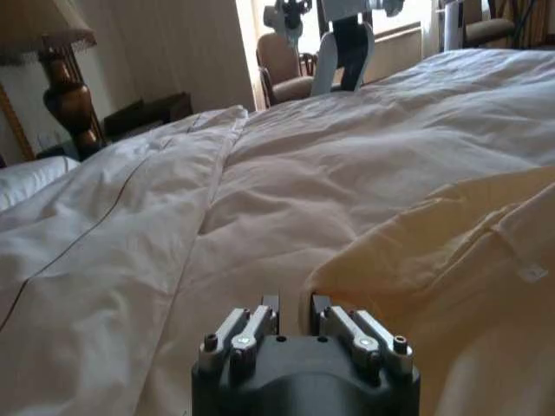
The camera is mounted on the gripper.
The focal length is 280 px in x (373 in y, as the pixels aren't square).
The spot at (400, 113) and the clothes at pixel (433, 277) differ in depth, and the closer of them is the clothes at pixel (433, 277).
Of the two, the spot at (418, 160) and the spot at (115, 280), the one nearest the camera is the spot at (115, 280).
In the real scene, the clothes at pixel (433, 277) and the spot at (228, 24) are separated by 2.97 m, point to point.
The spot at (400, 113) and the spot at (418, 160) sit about 0.31 m from each other.
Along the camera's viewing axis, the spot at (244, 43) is 2.84 m out.
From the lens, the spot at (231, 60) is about 2.85 m away.
